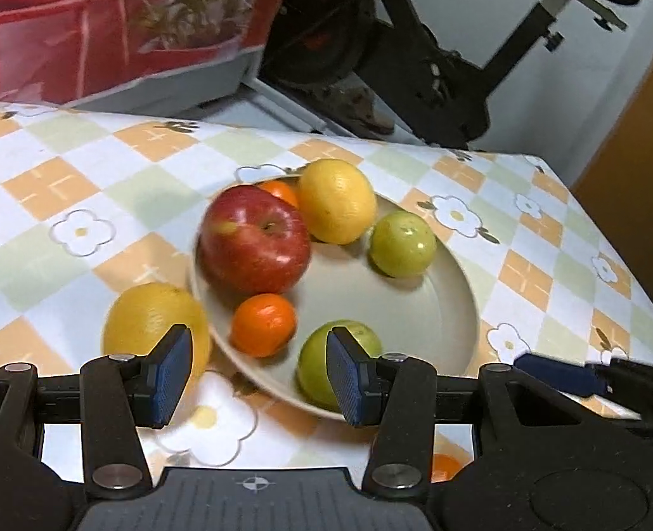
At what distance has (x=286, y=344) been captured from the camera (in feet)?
0.867

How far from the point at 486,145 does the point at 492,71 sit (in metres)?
0.414

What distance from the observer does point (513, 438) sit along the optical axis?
0.235 feet

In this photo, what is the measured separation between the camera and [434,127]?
1.233 m

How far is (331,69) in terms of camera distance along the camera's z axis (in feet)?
4.203

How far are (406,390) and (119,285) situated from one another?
226 mm

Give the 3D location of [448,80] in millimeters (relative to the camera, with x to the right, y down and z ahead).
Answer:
(326, -464, 1127)

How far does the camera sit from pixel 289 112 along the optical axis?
1349 mm

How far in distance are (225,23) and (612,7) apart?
1.009 metres

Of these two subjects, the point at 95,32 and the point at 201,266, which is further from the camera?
the point at 95,32

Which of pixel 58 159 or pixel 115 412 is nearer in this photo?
pixel 115 412

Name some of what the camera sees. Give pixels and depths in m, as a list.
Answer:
- red apple (255, 239): 0.256 m
- yellow citrus (336, 202): 0.318 m
- beige plate (450, 303): 0.336 m
- small orange (264, 325): 0.250 m

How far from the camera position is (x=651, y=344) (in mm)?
415

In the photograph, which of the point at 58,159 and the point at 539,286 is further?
the point at 539,286

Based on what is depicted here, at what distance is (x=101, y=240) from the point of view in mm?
288

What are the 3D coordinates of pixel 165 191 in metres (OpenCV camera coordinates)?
(-0.120, -0.055, 0.337)

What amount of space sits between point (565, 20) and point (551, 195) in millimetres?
922

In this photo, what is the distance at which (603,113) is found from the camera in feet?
3.853
